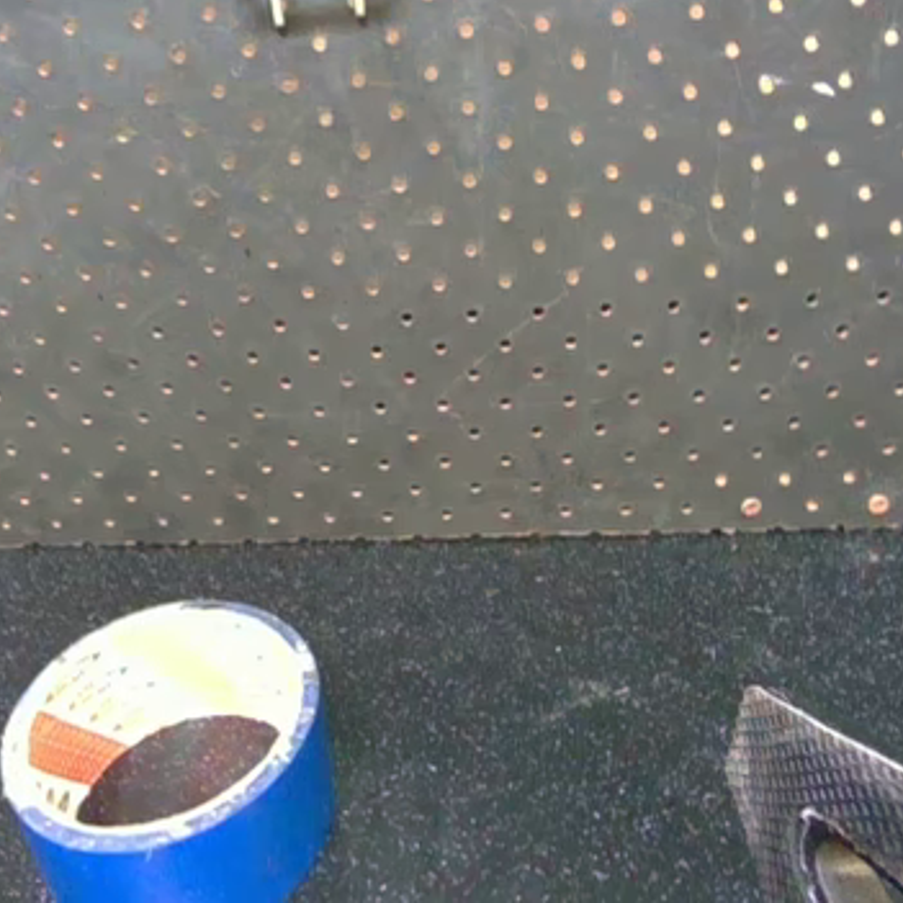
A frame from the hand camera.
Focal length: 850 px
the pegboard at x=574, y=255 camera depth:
0.312 metres
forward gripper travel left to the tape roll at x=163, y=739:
0.132 metres
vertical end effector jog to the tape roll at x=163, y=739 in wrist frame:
0.151 metres down
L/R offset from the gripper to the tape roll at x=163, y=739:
0.065 metres to the left
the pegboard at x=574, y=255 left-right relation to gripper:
right
